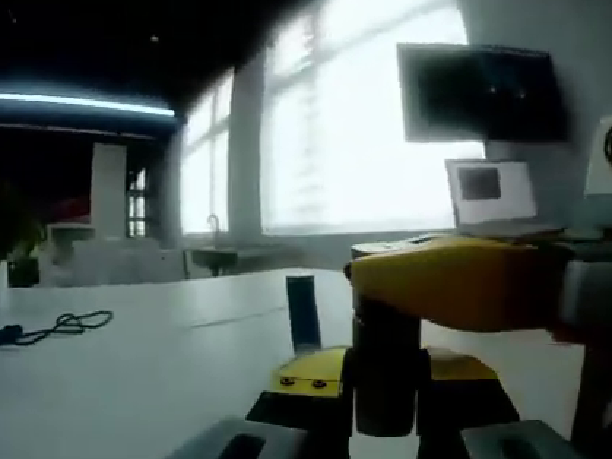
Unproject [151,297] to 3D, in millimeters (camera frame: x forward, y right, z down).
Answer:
(810, -459, 197)

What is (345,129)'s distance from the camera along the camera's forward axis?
1.727 metres

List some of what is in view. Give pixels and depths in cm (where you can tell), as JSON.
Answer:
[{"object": "black cable", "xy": [31, 338]}, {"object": "wall monitor", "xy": [481, 92], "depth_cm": 82.8}, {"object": "dark cosmetic bottle", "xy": [386, 370], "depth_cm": 9.7}, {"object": "white table", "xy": [113, 402]}, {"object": "dark slender tube", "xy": [303, 310], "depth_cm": 32.4}, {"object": "laptop", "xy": [495, 195], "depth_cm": 90.2}]

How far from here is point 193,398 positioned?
28.0 centimetres

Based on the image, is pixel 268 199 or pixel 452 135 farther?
pixel 268 199

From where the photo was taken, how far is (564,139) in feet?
2.524

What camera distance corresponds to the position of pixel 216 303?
0.741 meters

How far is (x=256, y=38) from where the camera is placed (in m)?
2.591

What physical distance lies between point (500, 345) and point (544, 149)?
3.067ft

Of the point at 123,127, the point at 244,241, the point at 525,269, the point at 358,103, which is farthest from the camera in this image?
the point at 123,127

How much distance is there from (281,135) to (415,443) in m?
2.225

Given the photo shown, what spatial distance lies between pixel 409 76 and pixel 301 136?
122.2cm

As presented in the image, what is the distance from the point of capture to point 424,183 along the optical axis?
1341 millimetres

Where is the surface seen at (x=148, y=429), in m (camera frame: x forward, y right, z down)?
(0.210, -0.153, 0.177)

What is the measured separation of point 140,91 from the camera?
122.96 inches

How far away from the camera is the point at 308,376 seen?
0.092m

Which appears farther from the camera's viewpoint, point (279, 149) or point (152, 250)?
point (279, 149)

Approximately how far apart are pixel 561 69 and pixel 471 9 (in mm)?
564
